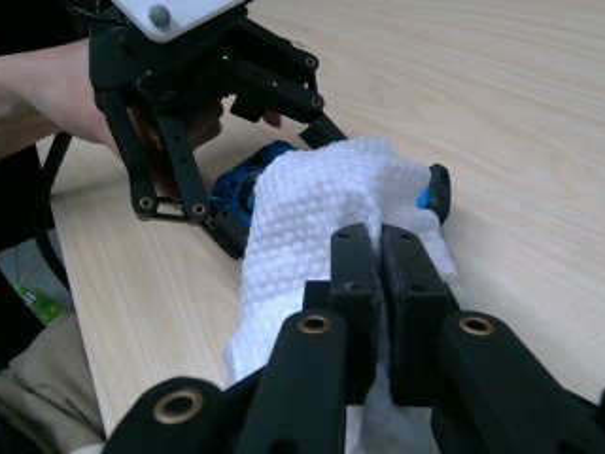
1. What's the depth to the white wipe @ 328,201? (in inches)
~3.8 in
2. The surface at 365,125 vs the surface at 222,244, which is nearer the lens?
the surface at 222,244
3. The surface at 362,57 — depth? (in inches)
~13.5 in
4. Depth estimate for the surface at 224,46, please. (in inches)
~7.6 in
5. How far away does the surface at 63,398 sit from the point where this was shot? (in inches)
~12.5 in
